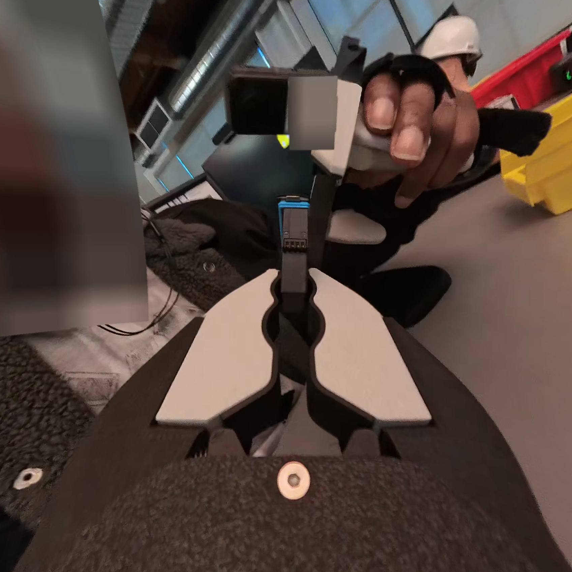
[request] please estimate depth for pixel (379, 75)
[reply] 0.159 metres.
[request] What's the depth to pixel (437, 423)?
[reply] 0.061 metres.
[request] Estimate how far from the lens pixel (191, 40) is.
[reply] 3.425 metres.
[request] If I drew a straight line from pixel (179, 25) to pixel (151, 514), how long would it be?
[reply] 4.499 metres.
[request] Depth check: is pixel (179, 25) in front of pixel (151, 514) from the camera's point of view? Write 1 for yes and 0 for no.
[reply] 0
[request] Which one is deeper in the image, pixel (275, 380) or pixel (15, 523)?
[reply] Pixel (15, 523).
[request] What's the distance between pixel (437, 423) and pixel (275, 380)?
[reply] 0.040 metres.
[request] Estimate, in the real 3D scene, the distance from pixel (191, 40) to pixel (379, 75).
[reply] 4.512 metres.
